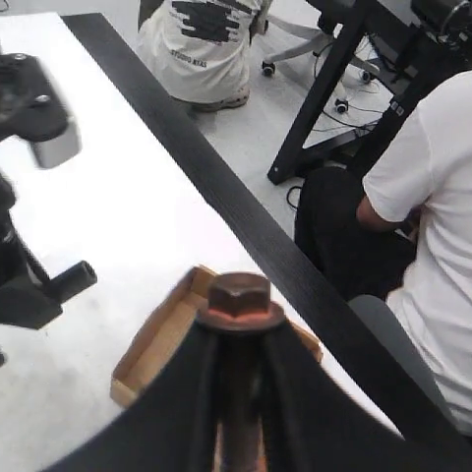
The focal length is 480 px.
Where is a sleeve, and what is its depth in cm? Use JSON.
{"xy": [399, 182], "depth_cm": 73.6}
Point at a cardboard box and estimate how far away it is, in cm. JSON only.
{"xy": [163, 331], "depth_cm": 49.9}
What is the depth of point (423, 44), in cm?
116.1
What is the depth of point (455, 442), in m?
0.524
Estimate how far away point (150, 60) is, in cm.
157.7
